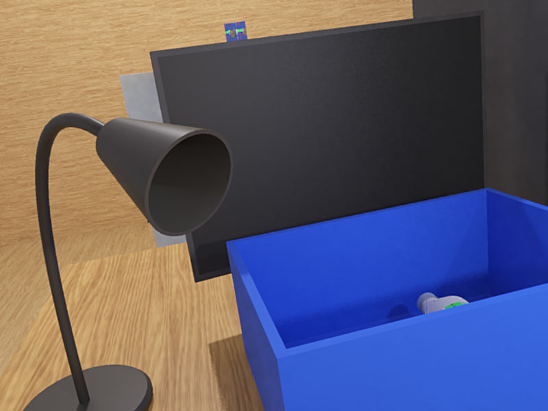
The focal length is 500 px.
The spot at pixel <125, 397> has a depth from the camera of 62.4 centimetres.
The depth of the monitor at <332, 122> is 79.6 centimetres.
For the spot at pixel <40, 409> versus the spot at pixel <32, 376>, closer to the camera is the spot at pixel <40, 409>.
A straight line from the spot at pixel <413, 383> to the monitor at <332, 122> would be 46.8 centimetres long.
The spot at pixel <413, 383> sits 42.7 centimetres from the camera.
